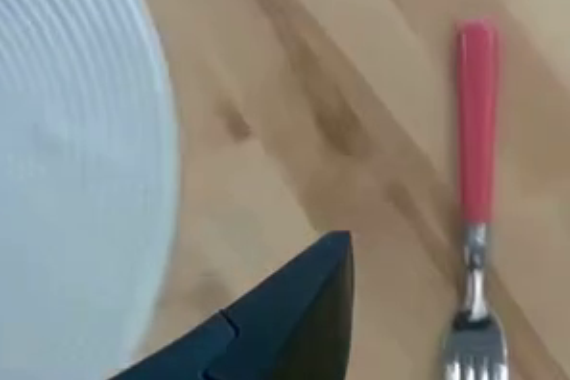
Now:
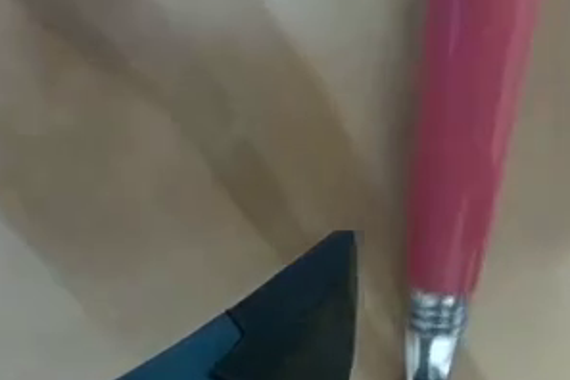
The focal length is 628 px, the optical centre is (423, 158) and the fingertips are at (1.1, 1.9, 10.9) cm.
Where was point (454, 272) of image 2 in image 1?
[483, 213]
